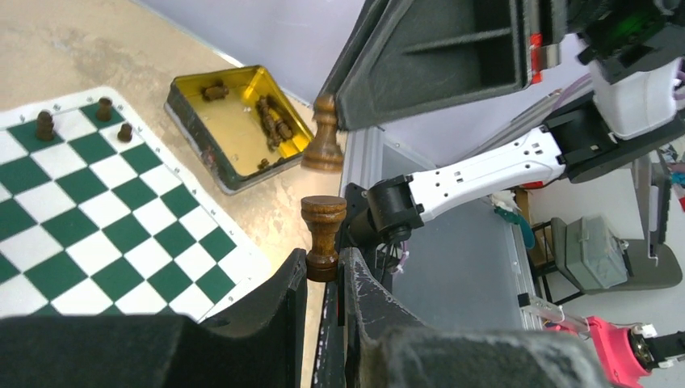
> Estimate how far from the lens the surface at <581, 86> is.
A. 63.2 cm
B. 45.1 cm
A. 63.2 cm
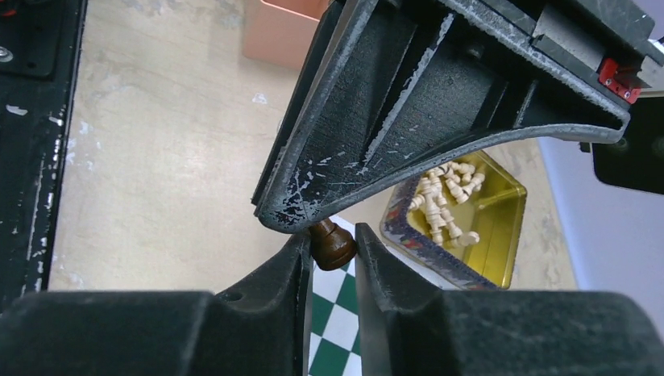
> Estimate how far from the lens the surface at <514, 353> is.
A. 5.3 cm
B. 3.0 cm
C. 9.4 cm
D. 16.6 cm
B. 3.0 cm
